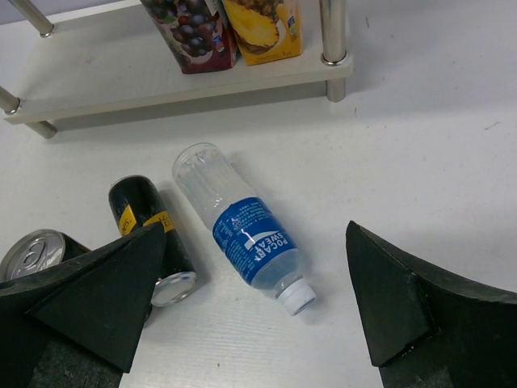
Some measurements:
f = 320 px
Which one is more in the foreground, the dark can at <137, 205> or the white cap at <299, 295>? -> white cap
0.08 metres: is the bottle at <259, 248> wider than that? -> no
Give your best guess for how wide the white cap at <299, 295> is. Measure in meters. -> 0.029
